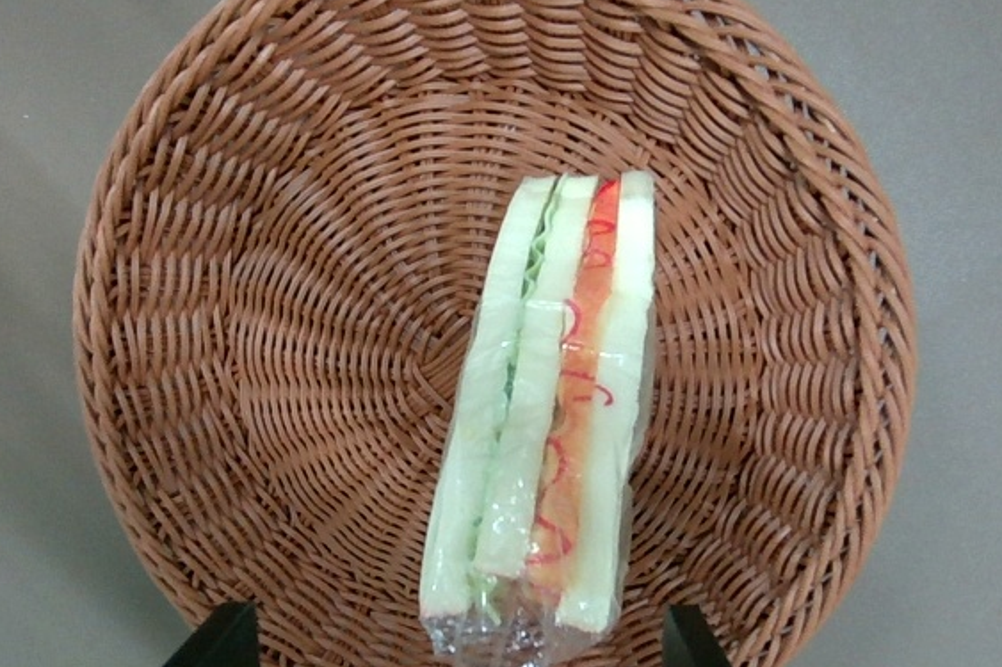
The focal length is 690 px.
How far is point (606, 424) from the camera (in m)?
0.181
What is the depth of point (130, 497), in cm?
26.7
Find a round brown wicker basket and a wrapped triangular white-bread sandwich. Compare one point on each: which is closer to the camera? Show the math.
Round brown wicker basket: pixel (262, 404), depth ≈ 29.5 cm
Wrapped triangular white-bread sandwich: pixel (545, 425), depth ≈ 17.9 cm
Depths: 17.9 < 29.5
Closer: wrapped triangular white-bread sandwich
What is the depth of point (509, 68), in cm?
25.0
